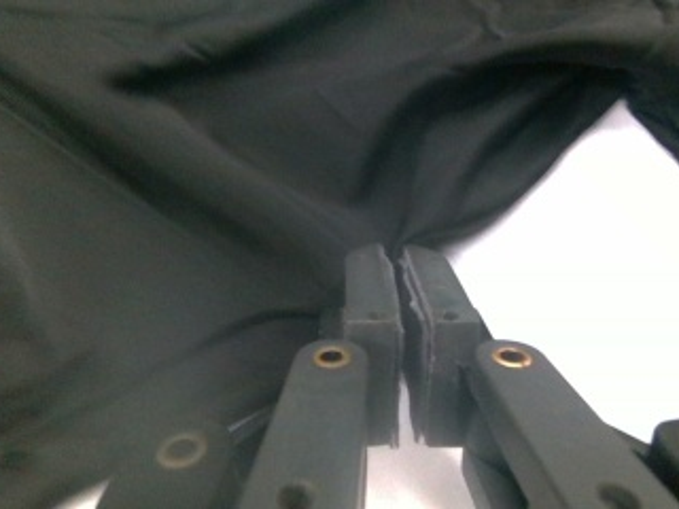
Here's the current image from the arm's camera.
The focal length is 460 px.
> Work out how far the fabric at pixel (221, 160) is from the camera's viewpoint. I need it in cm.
12.9 cm
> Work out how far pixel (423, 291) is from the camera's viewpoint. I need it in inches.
3.2 in
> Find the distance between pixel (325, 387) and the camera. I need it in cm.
6.2 cm
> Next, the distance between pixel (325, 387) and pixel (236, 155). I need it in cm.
8.9 cm
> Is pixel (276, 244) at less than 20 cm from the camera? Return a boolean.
true
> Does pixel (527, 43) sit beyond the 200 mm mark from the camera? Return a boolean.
false
